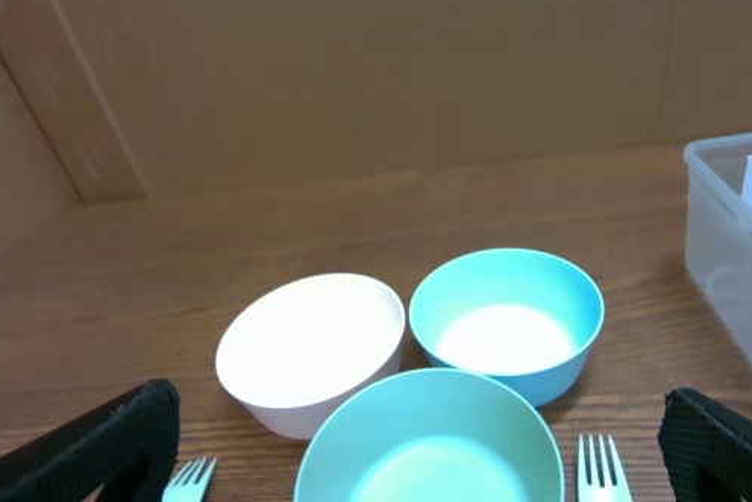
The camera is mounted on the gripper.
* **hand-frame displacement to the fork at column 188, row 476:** 13.3 cm left, 17.4 cm down, 11.6 cm forward
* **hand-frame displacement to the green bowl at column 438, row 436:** 0.9 cm right, 15.1 cm down, 12.5 cm forward
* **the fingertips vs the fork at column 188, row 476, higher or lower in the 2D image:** higher
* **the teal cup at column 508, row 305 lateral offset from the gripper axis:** 6.4 cm right
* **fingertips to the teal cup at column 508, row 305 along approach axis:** 23.8 cm
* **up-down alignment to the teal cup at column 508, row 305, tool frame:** 14.2 cm down
